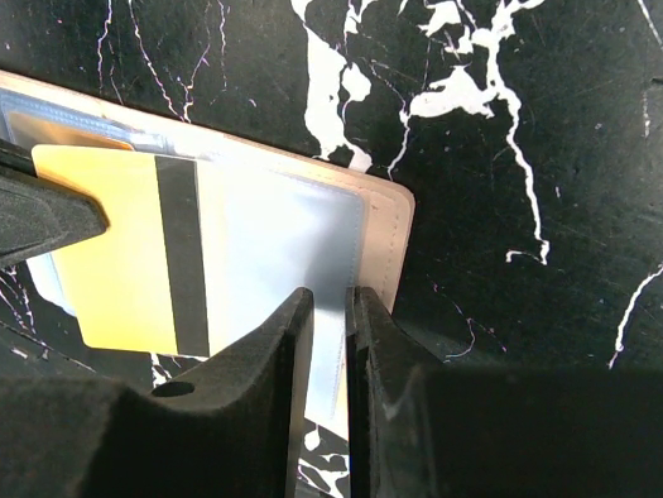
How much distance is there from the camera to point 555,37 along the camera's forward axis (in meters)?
0.095

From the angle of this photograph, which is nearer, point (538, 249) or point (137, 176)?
point (538, 249)

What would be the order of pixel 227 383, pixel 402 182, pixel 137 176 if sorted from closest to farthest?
pixel 227 383 → pixel 402 182 → pixel 137 176

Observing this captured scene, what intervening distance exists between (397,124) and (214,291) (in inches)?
3.56

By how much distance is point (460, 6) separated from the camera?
100 millimetres

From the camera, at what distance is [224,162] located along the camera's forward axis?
0.146 meters

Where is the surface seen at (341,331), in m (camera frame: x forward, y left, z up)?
(0.161, -0.003, -0.027)

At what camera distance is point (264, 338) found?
0.099m

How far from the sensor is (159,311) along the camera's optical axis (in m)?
0.186

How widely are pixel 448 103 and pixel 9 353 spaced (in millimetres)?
308

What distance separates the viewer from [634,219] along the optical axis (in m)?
0.107

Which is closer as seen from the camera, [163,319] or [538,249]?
[538,249]

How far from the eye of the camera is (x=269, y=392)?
0.070 meters

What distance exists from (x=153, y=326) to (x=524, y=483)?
180 millimetres

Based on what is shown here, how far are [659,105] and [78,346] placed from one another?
0.856 feet

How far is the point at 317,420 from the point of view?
19.4 cm

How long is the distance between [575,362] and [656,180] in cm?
5.6

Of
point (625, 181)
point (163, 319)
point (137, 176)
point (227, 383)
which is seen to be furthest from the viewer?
point (163, 319)

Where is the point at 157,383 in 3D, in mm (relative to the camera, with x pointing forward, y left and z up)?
(240, 82, -64)

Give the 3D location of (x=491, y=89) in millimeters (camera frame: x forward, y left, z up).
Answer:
(106, -35, 35)

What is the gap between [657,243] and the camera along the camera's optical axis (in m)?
0.108

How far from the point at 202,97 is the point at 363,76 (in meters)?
0.049
